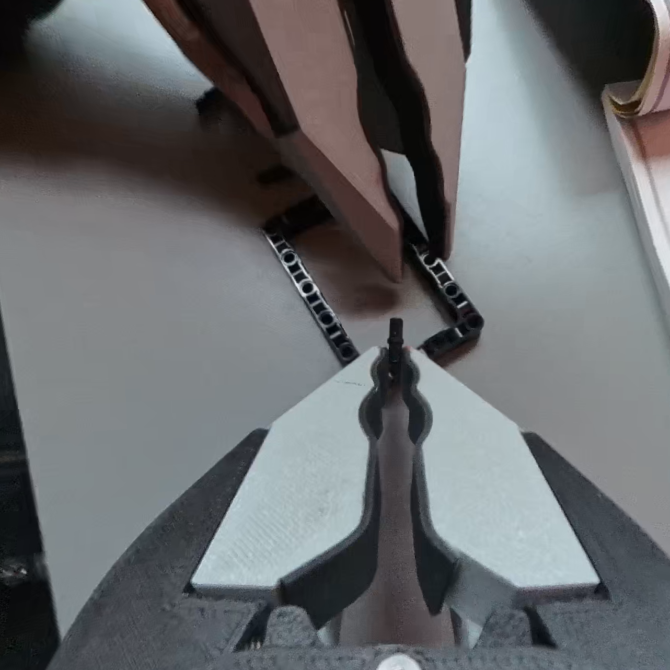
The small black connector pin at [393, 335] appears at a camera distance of 5.9in.
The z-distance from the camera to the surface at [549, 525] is 2.6in.
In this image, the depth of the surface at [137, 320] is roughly 7.7in.
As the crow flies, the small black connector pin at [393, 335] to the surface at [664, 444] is 4.3in.
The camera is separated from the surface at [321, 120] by 5.4in.
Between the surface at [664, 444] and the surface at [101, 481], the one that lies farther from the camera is the surface at [101, 481].
